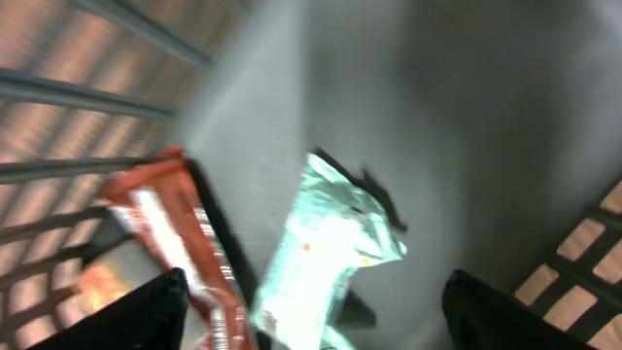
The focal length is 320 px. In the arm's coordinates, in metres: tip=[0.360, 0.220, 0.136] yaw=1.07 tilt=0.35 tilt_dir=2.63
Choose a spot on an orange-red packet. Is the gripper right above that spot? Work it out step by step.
Orange-red packet: pixel (180, 242)
Going straight down, the gripper lands at: (311, 210)
Offset right in the image ≈ -0.076 m
Offset up in the image ≈ -0.014 m
Image right, in the arm's axes = (cos(yaw), sin(yaw)) = (cos(1.07), sin(1.07)) = (0.480, 0.877)
Image up, in the arm's axes = (-sin(yaw), cos(yaw)) = (-0.877, 0.480)
Move = offset right × image right + offset up × image up = -0.076 × (0.480, 0.877) + (-0.014) × (-0.877, 0.480) = (-0.024, -0.073) m
Goal = tip + move = (0.360, 0.220) + (-0.024, -0.073) = (0.336, 0.147) m
Distance to move = √((-0.024)² + (-0.073)²) = 0.077 m
Lined up (within 0.02 m)? 0.077 ≥ 0.02, so no
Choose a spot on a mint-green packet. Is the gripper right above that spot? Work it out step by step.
Mint-green packet: pixel (326, 258)
Going straight down, the gripper lands at: (311, 210)
Offset right in the image ≈ 0.008 m
Offset up in the image ≈ -0.017 m
Image right, in the arm's axes = (cos(yaw), sin(yaw)) = (cos(1.07), sin(1.07)) = (0.480, 0.877)
Image up, in the arm's axes = (-sin(yaw), cos(yaw)) = (-0.877, 0.480)
Move = offset right × image right + offset up × image up = 0.008 × (0.480, 0.877) + (-0.017) × (-0.877, 0.480) = (0.019, -0.001) m
Goal = tip + move = (0.360, 0.220) + (0.019, -0.001) = (0.379, 0.219) m
Distance to move = √(0.019² + (-0.001)²) = 0.019 m
Lined up (within 0.02 m)? 0.019 < 0.02, so yes
